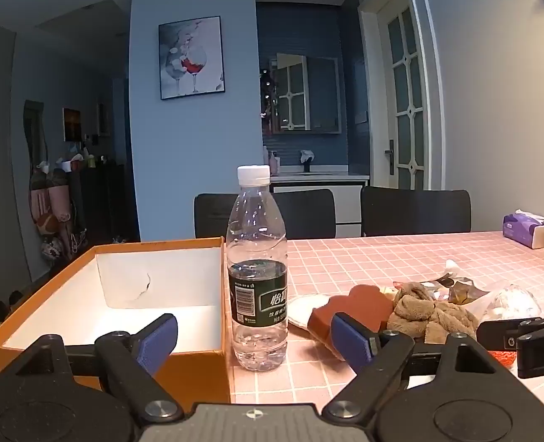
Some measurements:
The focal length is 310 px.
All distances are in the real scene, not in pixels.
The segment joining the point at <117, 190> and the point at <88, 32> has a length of 184 cm.
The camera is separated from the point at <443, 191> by 93 cm.
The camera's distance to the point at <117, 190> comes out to 329 cm.
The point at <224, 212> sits 87 cm from the camera.
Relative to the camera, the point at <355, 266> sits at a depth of 67 cm.
